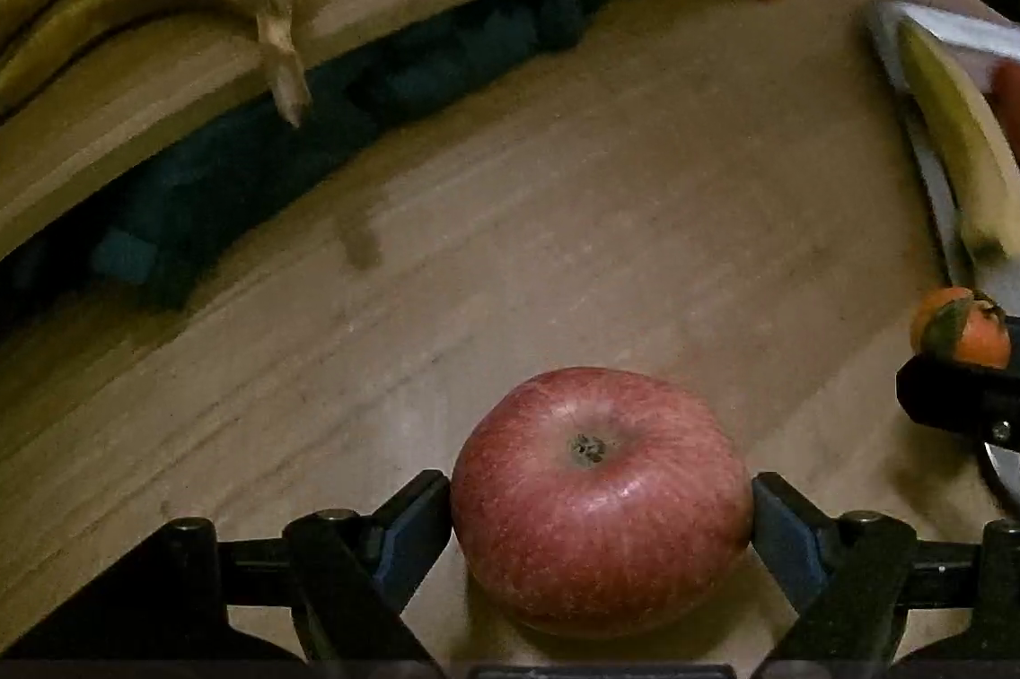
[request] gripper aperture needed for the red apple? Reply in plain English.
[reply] Looks like 6.5 centimetres.
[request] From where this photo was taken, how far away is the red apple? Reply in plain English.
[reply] It's 13.0 centimetres away.
